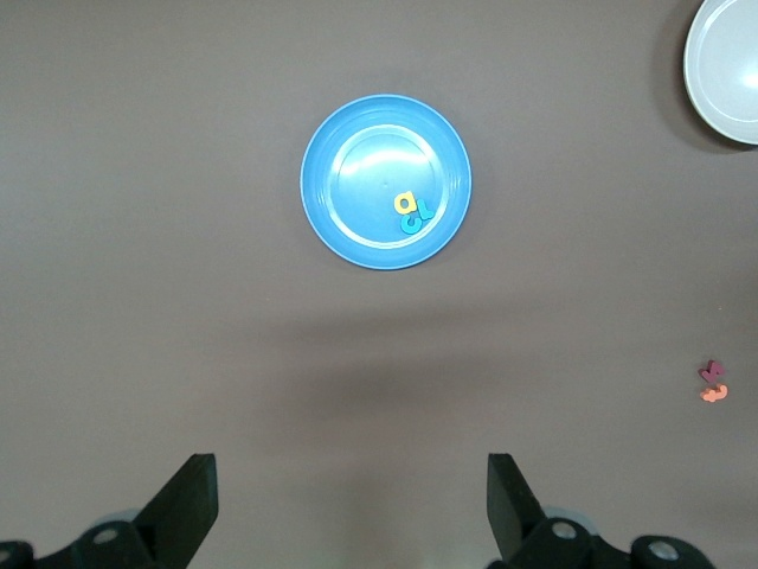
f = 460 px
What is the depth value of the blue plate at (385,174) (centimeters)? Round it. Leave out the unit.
55
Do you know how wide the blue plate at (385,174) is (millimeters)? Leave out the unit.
197
